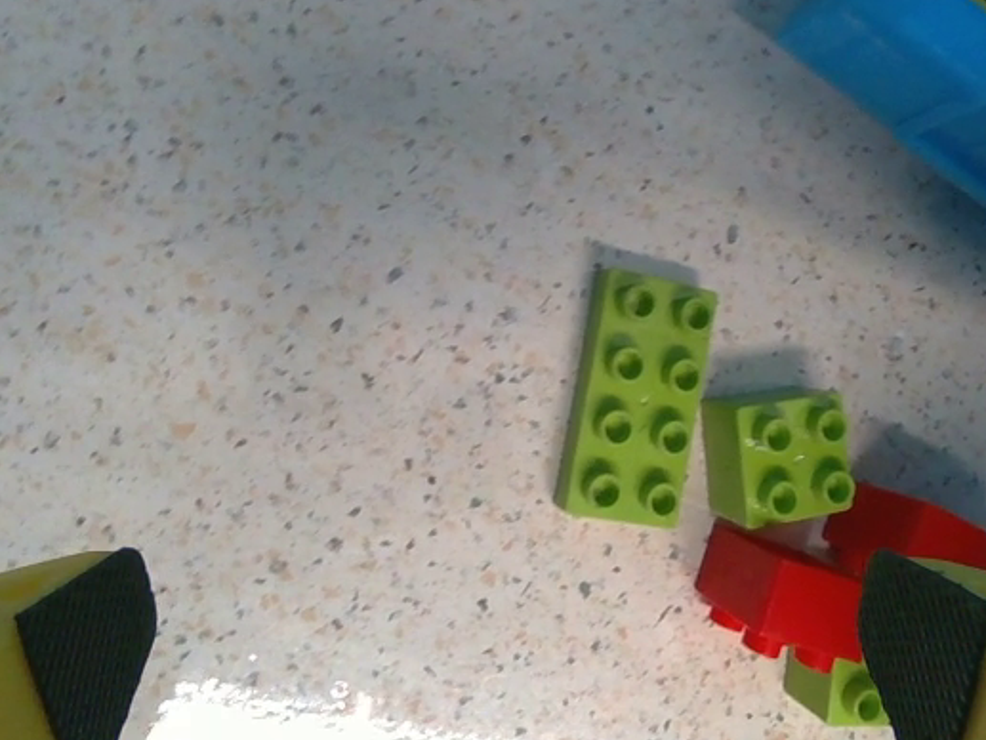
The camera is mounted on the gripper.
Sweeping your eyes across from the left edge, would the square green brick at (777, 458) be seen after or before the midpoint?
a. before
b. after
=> b.
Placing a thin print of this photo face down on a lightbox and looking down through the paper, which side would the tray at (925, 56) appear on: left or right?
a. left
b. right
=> a.
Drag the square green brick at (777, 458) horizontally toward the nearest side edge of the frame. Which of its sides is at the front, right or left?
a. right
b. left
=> a.
